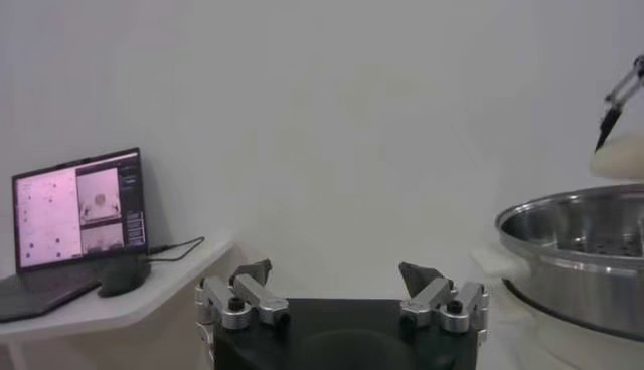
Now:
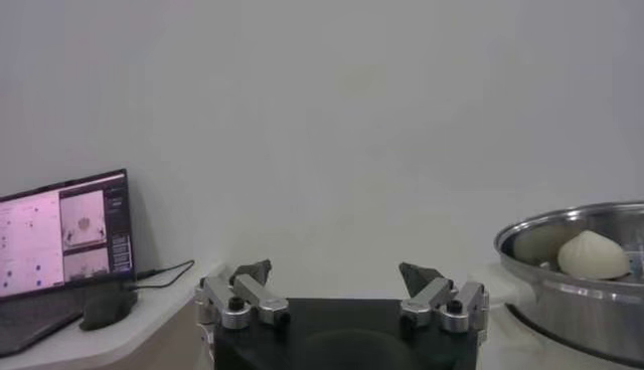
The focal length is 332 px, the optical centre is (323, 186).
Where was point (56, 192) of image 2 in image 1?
[73, 169]
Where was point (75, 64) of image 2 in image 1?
[90, 44]
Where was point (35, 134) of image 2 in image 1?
[52, 112]
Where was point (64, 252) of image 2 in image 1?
[82, 227]
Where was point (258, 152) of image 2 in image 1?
[267, 132]
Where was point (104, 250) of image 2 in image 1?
[118, 225]
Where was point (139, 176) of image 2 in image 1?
[152, 154]
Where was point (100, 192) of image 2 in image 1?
[114, 170]
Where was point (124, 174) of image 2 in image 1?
[137, 152]
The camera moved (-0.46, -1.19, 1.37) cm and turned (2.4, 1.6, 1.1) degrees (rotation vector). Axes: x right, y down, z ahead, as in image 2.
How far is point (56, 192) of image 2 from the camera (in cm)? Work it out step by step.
Match in image 1: (73, 169)
Lens distortion: small
Without the rotation = (73, 169) rotated by (-2.4, -1.6, -1.1) degrees = (58, 188)
Parallax in y = 188 - 192 = -4 px, too small to triangulate
Estimated depth ~ 77.4 cm
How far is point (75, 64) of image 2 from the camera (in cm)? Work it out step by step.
Match in image 1: (90, 44)
Lens distortion: small
Without the rotation = (90, 44) rotated by (-2.4, -1.6, -1.1) degrees = (77, 62)
Parallax in x = 77 - 75 = 2 px, too small to triangulate
Estimated depth ~ 77.8 cm
